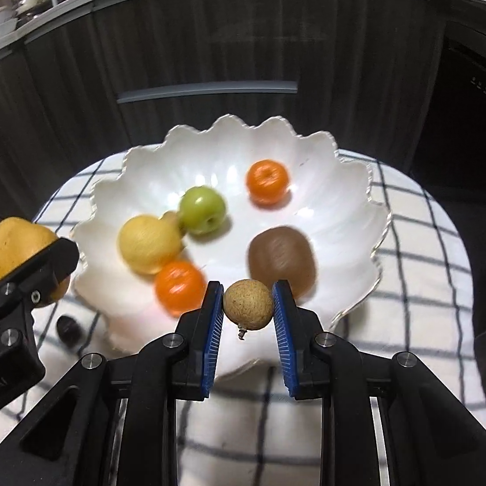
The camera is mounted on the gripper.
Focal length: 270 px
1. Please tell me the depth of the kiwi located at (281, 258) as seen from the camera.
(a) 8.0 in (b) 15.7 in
(a) 8.0 in
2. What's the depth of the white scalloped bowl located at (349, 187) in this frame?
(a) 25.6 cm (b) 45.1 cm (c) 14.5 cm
(a) 25.6 cm
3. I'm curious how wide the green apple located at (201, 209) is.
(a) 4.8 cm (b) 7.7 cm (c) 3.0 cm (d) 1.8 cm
(a) 4.8 cm
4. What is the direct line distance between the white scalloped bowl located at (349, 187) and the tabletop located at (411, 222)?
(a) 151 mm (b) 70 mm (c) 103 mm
(c) 103 mm
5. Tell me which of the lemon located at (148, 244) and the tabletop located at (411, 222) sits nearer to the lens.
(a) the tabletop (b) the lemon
(b) the lemon
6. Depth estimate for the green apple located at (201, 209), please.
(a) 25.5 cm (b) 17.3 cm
(a) 25.5 cm
